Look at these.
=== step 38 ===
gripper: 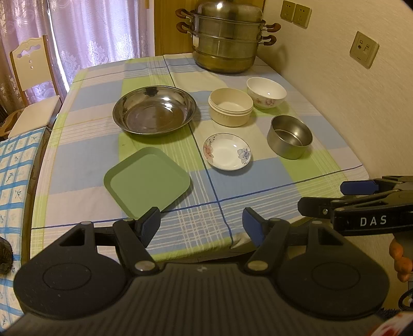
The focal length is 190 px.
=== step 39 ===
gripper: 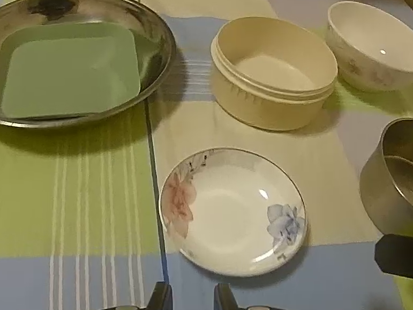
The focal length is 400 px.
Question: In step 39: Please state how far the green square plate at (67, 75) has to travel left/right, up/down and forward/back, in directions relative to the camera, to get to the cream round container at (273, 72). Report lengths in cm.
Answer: Right 20.6cm; up 1.4cm; forward 4.4cm

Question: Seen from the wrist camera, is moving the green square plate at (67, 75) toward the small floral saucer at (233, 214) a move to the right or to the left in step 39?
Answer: Right

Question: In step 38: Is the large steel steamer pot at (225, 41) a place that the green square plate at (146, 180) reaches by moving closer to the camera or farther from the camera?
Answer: Farther

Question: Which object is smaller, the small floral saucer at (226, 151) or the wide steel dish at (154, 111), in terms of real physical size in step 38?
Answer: The small floral saucer

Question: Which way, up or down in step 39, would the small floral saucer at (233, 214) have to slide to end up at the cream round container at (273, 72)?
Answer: Up

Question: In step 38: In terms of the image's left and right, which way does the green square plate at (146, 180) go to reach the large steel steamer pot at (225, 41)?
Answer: Right

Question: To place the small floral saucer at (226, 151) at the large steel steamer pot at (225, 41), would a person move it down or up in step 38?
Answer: Up

